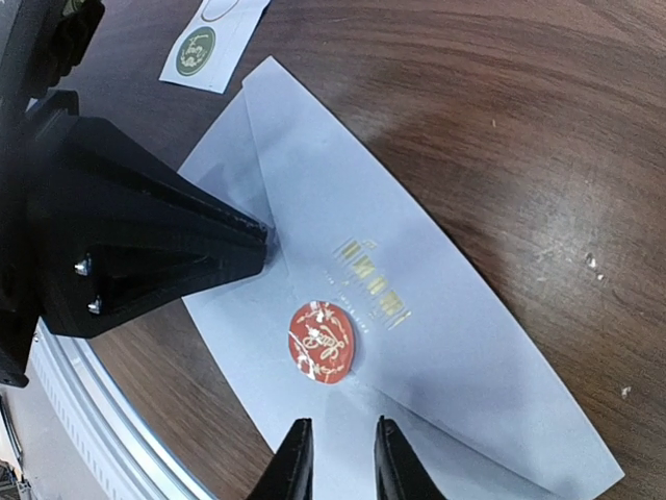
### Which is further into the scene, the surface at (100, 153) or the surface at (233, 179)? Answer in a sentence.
The surface at (233, 179) is deeper.

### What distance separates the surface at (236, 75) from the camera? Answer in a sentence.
The depth is 15.7 cm.

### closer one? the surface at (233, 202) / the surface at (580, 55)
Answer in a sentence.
That's the surface at (580, 55).

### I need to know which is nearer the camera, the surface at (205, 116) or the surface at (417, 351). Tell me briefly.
Closer: the surface at (417, 351)

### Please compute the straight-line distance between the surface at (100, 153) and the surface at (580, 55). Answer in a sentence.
They're about 16.3 cm apart.

